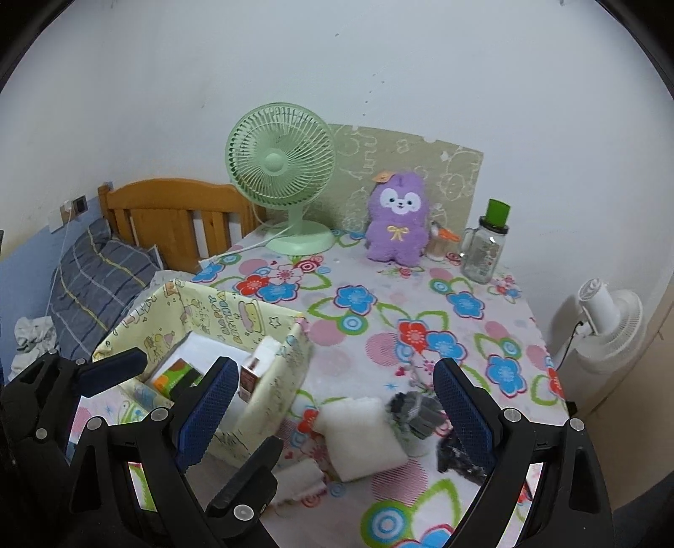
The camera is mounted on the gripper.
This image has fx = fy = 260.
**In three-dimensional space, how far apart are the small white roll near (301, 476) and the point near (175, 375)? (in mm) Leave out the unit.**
179

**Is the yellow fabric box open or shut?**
Open at the top

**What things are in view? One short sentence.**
A floral-covered table holds a green fan, a purple plush toy, jars, a yellow fabric box and some soft white items, with a bed and a white fan nearby.

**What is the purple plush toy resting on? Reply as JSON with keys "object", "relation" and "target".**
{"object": "purple plush toy", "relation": "on", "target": "table with floral cover"}

